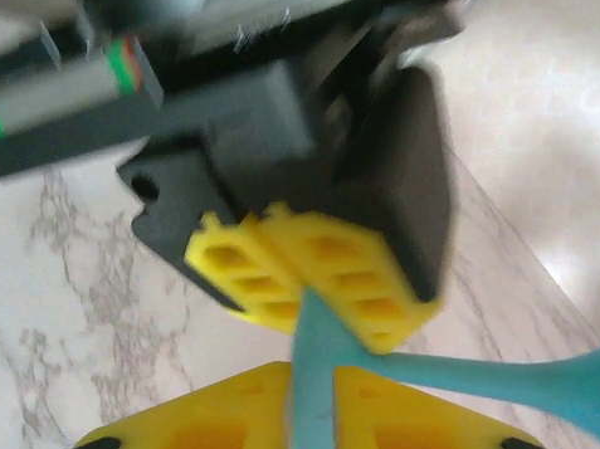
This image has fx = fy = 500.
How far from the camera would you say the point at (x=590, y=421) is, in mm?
109 mm.
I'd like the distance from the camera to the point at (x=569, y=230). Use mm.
640 mm.
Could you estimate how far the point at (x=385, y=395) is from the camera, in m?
0.078 m.
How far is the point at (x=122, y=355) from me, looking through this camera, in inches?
10.9 in.
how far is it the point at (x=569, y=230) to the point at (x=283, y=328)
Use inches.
24.7 in.
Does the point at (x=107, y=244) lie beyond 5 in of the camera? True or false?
True.
